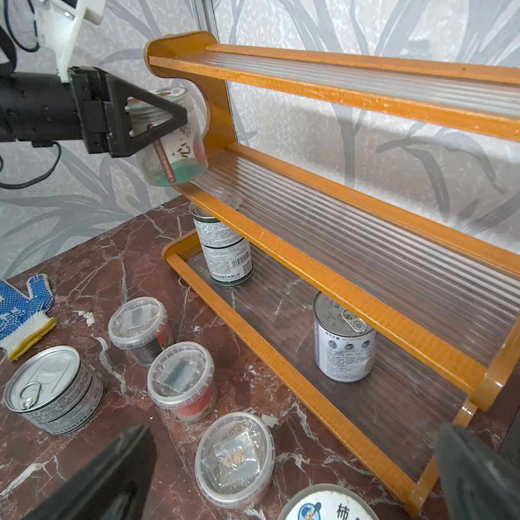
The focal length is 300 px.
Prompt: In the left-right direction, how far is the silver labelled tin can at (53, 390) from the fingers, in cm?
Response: left: 26.8 centimetres

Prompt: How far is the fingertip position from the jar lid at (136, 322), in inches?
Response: 14.1 inches

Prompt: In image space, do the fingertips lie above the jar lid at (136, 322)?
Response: no

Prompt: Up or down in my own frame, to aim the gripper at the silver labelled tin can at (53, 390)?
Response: down

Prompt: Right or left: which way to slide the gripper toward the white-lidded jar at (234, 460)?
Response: left

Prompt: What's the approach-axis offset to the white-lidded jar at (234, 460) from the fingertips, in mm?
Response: 103 millimetres

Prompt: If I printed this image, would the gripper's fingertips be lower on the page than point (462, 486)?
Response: no

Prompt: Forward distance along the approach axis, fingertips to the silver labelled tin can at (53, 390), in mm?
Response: 173 millimetres

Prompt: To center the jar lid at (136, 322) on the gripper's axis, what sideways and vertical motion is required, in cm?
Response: left: 20.6 centimetres and down: 14.6 centimetres

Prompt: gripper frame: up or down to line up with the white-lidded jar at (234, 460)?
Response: down

